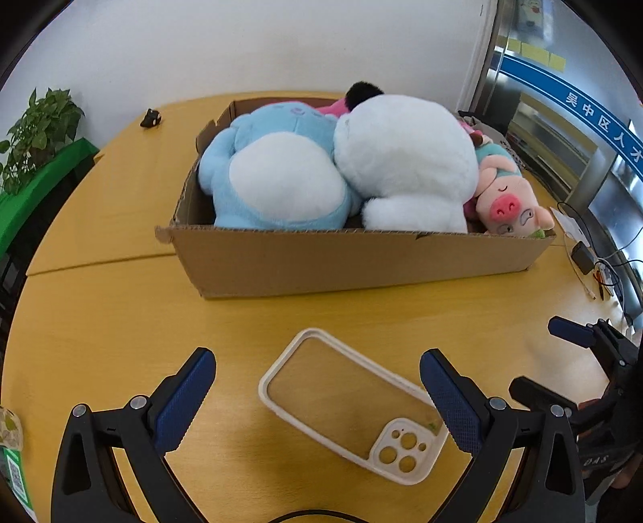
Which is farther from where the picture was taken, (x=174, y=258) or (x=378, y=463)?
(x=174, y=258)

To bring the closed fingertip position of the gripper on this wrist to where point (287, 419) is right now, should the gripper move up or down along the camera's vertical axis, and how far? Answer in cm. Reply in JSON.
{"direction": "down", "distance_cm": 7.0}

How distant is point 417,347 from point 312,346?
94mm

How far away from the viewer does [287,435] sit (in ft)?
0.502

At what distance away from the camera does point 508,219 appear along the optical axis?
22.6 cm

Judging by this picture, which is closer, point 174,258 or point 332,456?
point 332,456

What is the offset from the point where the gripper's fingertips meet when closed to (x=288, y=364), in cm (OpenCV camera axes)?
(-2.3, 3.4, 5.5)

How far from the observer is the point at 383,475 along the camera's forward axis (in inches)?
5.39

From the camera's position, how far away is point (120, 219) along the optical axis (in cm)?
25.6

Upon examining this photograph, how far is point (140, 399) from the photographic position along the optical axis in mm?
63

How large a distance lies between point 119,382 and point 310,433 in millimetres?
168

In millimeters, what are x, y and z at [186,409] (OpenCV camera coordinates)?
(-49, 50, 74)

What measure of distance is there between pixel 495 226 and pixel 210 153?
0.338 m

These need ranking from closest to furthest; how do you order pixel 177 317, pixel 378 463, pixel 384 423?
1. pixel 378 463
2. pixel 384 423
3. pixel 177 317

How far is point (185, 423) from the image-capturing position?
7.1 centimetres

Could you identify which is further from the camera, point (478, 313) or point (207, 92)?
point (207, 92)

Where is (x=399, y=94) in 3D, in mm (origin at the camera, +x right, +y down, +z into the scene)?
(328, -742, 765)

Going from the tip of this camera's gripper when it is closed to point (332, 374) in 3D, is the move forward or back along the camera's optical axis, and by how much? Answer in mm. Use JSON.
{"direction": "forward", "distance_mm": 54}

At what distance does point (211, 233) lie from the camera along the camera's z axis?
13.7 cm

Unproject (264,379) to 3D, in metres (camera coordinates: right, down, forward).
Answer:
(-0.041, 0.078, 0.176)

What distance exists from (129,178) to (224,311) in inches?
13.55

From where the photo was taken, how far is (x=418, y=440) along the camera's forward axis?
0.504 feet

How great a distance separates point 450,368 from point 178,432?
106 millimetres

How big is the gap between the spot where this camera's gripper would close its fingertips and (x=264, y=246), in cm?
6.7

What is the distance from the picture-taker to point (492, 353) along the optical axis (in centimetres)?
20.4

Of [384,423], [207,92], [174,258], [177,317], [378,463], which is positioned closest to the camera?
[378,463]

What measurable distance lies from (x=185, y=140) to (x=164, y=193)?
0.210 meters
